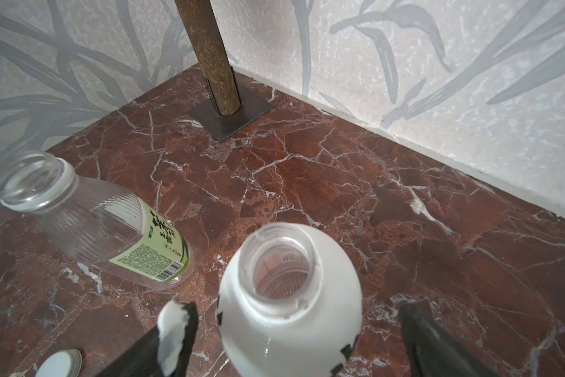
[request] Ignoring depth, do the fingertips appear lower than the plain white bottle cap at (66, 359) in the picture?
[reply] No.
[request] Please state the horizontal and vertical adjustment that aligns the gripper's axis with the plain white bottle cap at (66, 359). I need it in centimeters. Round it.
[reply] Left: 26 cm and down: 18 cm.
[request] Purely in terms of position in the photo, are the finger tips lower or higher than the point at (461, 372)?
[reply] Higher.
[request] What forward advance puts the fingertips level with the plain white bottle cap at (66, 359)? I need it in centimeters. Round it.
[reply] About 7 cm.
